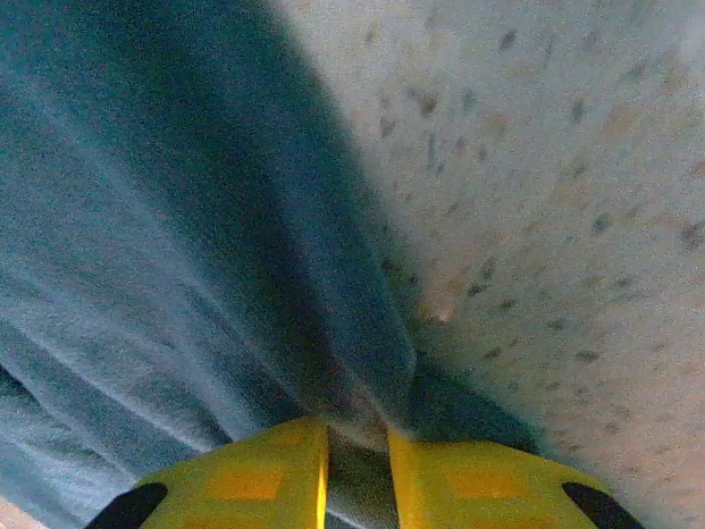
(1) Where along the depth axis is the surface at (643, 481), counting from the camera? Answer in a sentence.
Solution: The surface at (643, 481) appears at a camera distance of 7.7 cm.
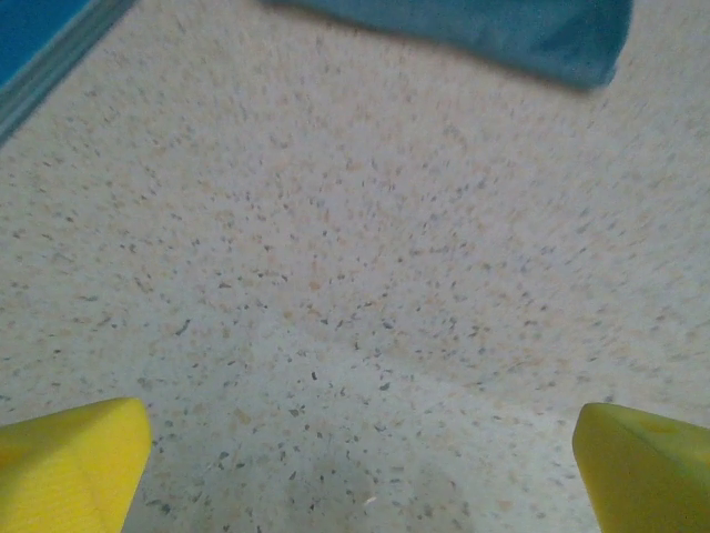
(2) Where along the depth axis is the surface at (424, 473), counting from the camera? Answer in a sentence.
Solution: The surface at (424, 473) appears at a camera distance of 15.9 cm.
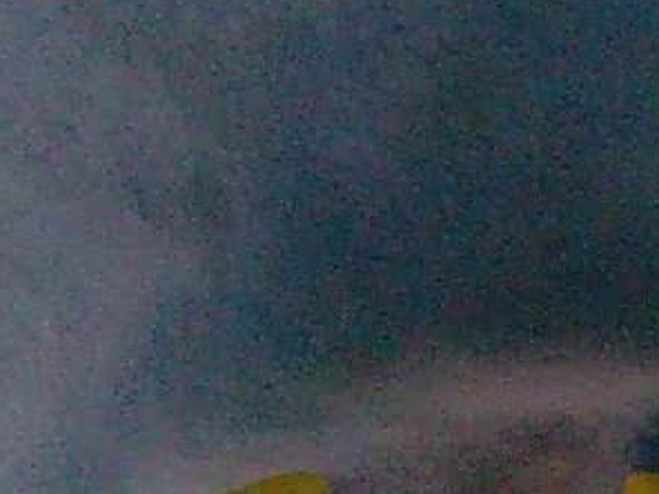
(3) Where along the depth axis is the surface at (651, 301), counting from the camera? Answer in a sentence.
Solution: The surface at (651, 301) appears at a camera distance of 8.2 cm.
